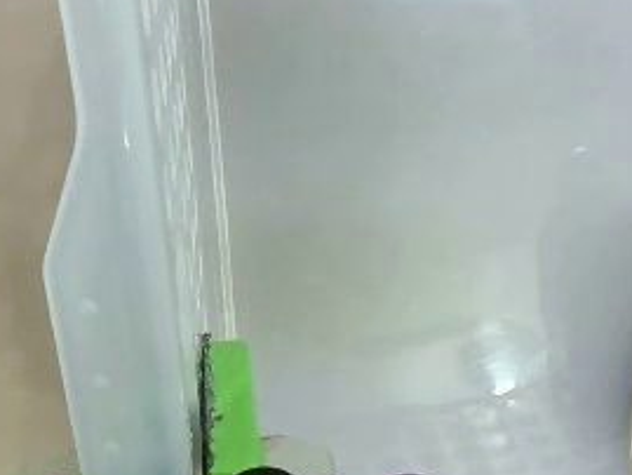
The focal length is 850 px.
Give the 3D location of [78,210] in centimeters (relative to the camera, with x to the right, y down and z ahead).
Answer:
(-2.5, -0.3, 8.9)

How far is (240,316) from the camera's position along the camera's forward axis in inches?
7.41

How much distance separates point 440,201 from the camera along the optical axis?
18.3cm

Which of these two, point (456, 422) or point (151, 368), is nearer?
point (151, 368)

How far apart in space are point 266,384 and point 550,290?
0.229 ft

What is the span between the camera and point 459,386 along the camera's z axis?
0.671ft

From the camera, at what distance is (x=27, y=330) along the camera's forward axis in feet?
0.60

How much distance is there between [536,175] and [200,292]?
0.08 meters

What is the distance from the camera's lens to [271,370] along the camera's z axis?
195 millimetres

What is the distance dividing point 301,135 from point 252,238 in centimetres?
2.5

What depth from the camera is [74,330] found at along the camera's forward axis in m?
0.09

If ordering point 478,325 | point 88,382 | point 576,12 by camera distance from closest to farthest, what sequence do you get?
point 88,382 < point 576,12 < point 478,325

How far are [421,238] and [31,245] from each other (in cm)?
8.4

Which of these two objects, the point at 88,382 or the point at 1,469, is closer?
the point at 88,382

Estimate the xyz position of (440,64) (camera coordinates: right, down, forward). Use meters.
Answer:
(0.025, -0.034, 0.167)

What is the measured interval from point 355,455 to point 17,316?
8.9 centimetres

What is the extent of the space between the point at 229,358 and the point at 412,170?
0.07 meters

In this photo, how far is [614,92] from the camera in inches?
6.91

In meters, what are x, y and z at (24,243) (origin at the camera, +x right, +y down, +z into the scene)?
(-0.061, 0.002, 0.173)

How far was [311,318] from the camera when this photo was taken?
0.19 metres

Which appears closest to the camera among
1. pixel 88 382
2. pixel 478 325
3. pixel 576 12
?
pixel 88 382

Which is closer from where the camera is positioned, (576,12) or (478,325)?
(576,12)

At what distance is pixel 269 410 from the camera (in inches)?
7.86
